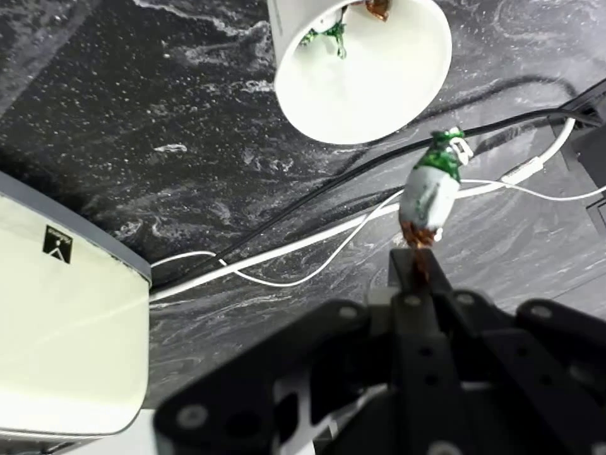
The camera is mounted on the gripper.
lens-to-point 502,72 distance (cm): 40.1
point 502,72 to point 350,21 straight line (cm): 19.2
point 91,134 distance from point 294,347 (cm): 30.3
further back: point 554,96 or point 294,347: point 554,96
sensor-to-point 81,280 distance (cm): 38.0
